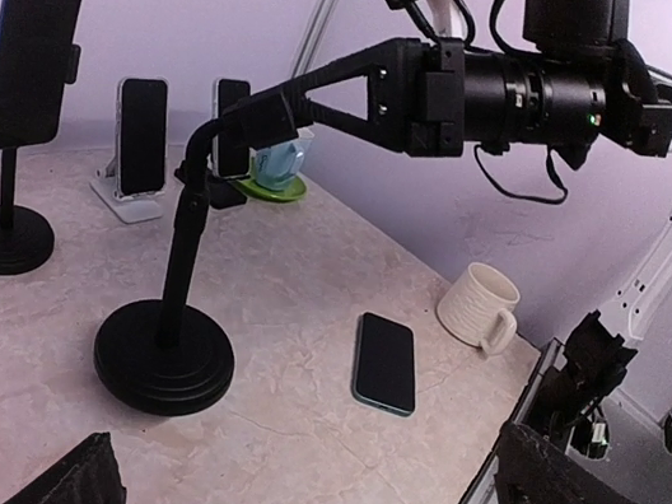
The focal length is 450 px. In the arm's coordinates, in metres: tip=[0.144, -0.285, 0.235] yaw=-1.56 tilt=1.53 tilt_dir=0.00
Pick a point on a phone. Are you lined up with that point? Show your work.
Phone: pixel (385, 348)
Where the gripper would land if it went straight down: below the picture
Gap right in the picture ≈ 0.186 m
Gap up in the picture ≈ 0.328 m
Picture right, in the arm's axes = (cos(yaw), sin(yaw)) = (cos(-1.56), sin(-1.56)) = (0.011, -1.000)
Picture up, in the arm's axes = (-sin(yaw), cos(yaw)) = (1.000, 0.011)
Move = gap right × picture right + gap up × picture up = 0.186 × (0.011, -1.000) + 0.328 × (1.000, 0.011) = (0.330, -0.182) m
Goal = tip + move = (0.144, -0.285) + (0.330, -0.182) = (0.474, -0.467) m
Length of the move = √(0.330² + (-0.182)²) = 0.377 m
Lined up (within 0.02 m)? 0.377 ≥ 0.02, so no
